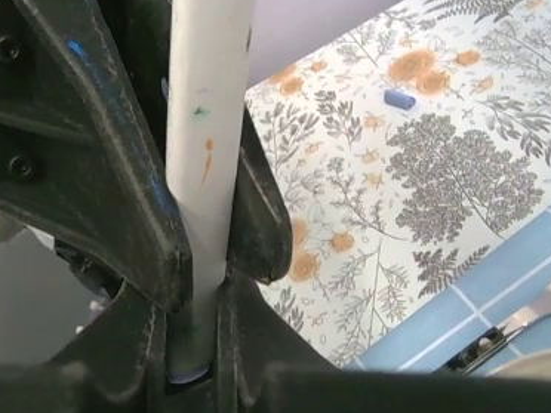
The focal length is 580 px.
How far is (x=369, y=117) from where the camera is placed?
1.908 ft

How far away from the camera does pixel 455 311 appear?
1.343ft

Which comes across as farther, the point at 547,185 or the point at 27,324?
the point at 27,324

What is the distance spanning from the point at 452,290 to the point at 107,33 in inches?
13.97

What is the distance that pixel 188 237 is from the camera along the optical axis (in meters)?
0.106

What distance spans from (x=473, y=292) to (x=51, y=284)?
1.566ft

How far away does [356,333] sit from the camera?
441 mm

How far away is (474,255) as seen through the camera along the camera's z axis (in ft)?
1.432

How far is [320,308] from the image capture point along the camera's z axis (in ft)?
1.538

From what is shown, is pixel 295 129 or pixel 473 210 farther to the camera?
pixel 295 129

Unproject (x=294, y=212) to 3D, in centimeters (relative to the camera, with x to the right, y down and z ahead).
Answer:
(1.6, 0.5, 55.0)

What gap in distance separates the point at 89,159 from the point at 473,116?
17.98 inches

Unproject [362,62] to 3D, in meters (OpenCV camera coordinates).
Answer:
(0.093, -0.156, 0.641)

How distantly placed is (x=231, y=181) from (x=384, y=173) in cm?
43.4

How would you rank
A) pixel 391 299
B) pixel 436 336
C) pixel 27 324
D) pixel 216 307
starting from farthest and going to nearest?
pixel 27 324 > pixel 391 299 > pixel 436 336 > pixel 216 307

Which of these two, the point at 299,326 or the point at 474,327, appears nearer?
the point at 474,327

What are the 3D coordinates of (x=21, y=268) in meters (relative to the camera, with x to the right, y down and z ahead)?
(-0.330, 0.082, 0.726)

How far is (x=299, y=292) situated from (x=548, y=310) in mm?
182

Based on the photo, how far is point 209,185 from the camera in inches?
4.00

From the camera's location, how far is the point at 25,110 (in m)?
0.133

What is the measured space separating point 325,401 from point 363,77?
0.614m

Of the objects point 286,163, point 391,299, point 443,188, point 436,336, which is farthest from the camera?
point 286,163

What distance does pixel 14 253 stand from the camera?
0.756 m
